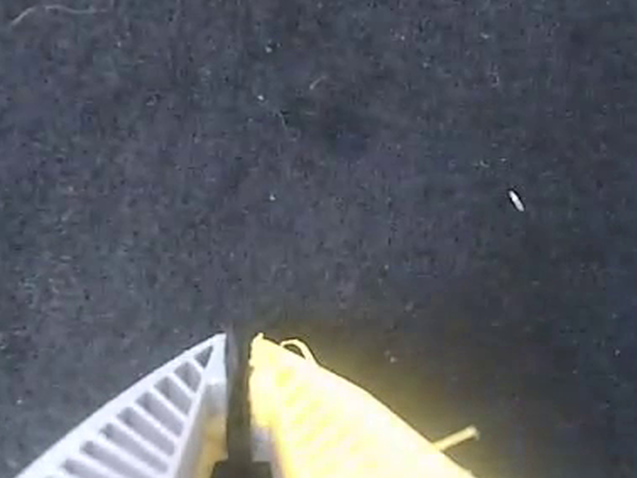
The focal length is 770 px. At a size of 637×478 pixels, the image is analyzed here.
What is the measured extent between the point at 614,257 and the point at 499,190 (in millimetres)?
25

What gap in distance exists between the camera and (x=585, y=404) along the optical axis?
143 millimetres

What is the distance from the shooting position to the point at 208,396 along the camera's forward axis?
0.112 metres

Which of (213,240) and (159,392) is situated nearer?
(159,392)

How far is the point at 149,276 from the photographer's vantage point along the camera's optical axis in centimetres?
13.5

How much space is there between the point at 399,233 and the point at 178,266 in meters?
0.040

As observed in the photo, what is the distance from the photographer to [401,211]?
0.140m

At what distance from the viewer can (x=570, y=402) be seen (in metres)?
0.143

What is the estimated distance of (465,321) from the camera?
14.1 cm

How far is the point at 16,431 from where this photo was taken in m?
0.132

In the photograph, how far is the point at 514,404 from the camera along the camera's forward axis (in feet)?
0.463

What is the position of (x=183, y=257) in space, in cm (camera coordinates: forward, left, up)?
(13.6, 2.4, -0.3)

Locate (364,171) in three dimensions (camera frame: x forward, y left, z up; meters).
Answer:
(0.140, -0.008, 0.012)

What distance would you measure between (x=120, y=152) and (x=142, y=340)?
0.033m

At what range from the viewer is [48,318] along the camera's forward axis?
0.436ft

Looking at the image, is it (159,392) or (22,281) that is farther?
(22,281)

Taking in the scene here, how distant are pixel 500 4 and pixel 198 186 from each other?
66 mm

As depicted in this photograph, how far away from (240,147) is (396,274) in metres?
0.036

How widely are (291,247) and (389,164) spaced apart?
2.4 cm

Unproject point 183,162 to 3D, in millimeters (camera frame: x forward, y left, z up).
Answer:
(137, 24, 14)
